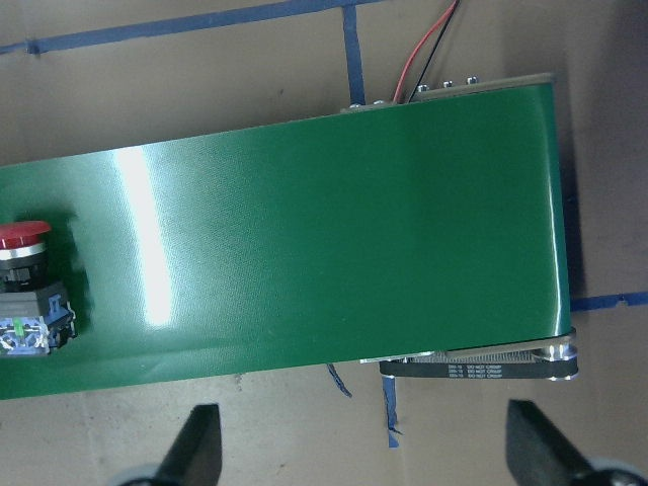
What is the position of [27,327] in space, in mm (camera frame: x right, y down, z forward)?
(-180, 51, 283)

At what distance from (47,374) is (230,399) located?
0.13 m

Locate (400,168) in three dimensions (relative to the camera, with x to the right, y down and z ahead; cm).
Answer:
(4.4, -4.4, 27.8)

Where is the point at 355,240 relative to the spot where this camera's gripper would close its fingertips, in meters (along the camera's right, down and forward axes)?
(0.006, -0.059, 0.125)

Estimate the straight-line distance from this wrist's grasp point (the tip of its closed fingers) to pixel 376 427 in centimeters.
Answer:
23.4

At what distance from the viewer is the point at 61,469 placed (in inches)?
15.59

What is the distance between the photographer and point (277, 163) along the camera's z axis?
28.1 cm

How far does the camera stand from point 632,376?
14.07 inches

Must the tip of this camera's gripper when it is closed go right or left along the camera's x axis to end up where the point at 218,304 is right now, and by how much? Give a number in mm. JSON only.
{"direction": "left", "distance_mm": 79}

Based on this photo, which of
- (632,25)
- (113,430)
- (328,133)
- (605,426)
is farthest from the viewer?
(113,430)

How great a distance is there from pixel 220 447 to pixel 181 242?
0.549 ft

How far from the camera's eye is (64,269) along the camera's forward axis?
30.0 centimetres

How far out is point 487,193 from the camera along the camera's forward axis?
0.28m

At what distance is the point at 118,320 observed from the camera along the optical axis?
30.1 centimetres

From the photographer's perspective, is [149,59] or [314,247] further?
[149,59]

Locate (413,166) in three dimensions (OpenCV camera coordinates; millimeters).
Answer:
(51, -45, 277)

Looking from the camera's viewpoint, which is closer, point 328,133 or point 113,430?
point 328,133

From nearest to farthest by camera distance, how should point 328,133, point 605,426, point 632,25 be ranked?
1. point 328,133
2. point 632,25
3. point 605,426

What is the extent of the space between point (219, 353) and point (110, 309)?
0.07 m

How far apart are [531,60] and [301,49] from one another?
0.16 meters

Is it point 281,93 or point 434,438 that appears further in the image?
point 434,438

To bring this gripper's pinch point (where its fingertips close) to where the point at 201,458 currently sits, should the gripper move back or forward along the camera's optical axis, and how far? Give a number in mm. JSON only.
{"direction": "back", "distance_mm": 36}

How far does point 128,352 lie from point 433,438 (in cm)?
24.0

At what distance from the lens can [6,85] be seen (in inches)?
13.93

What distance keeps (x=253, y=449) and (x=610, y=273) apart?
308 millimetres

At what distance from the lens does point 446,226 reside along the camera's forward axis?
11.05 inches

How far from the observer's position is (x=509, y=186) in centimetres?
27.6
